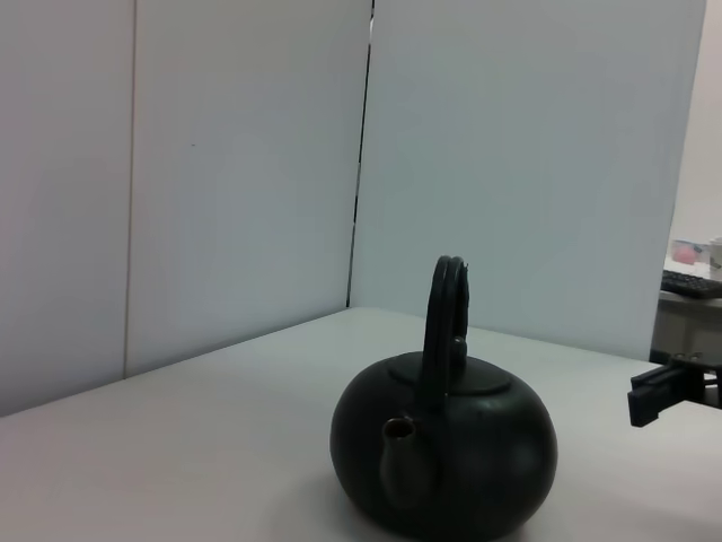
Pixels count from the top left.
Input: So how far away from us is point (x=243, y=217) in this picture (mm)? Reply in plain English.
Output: 741 mm.
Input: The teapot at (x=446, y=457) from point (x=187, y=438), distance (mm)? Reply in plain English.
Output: Straight line: 227 mm.
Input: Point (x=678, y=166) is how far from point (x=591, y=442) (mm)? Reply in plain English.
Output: Somewhere around 398 mm.
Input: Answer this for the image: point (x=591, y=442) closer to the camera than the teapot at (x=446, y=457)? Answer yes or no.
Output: No.
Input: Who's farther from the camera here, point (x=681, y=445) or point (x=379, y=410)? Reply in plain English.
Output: It's point (x=681, y=445).
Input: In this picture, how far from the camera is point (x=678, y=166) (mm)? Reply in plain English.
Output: Around 794 mm.
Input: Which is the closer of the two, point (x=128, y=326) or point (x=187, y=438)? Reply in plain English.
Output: The nearer one is point (x=187, y=438).
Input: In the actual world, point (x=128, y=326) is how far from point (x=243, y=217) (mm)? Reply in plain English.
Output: About 182 mm.
